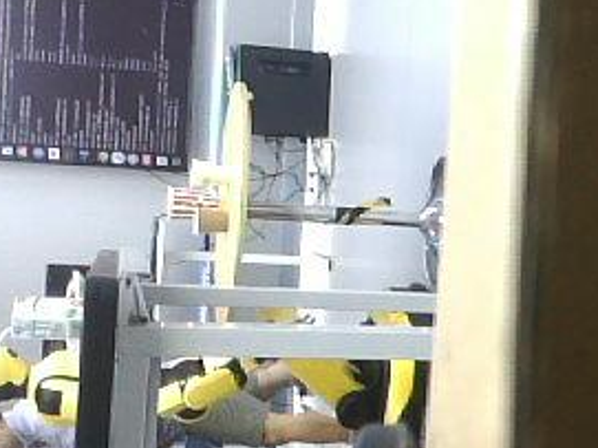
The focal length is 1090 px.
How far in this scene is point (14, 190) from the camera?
561.6 cm

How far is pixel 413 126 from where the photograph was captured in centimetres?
433.0

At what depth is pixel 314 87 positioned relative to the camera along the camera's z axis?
5739mm

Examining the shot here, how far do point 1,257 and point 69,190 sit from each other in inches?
18.23

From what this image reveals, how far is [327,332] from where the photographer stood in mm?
1805

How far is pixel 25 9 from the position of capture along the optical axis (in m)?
5.53

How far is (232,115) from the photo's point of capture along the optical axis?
3.43 metres

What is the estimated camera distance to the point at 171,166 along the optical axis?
18.753ft

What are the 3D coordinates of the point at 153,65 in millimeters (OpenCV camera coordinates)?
(-730, -808, 5662)

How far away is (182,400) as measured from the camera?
3637mm

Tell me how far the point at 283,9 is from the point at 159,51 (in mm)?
678

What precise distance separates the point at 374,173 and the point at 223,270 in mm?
1546

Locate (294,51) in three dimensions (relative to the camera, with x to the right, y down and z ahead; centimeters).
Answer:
(-2.0, -89.7, 570.4)

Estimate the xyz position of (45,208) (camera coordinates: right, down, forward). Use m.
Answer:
(-1.253, -0.078, 5.651)

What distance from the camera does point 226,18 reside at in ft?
18.77
